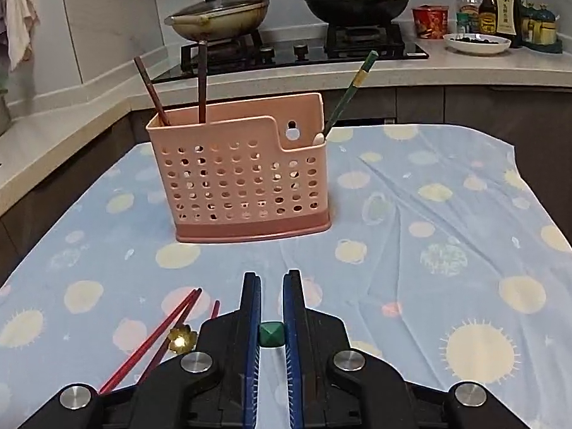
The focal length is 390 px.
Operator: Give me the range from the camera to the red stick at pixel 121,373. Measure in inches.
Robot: 11.7 in
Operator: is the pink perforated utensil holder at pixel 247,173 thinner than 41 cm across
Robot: yep
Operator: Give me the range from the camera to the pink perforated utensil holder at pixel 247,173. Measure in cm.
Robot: 41.4 cm
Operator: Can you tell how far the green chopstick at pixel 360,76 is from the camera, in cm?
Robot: 35.8 cm
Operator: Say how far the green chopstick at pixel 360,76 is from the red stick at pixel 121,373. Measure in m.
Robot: 0.349 m
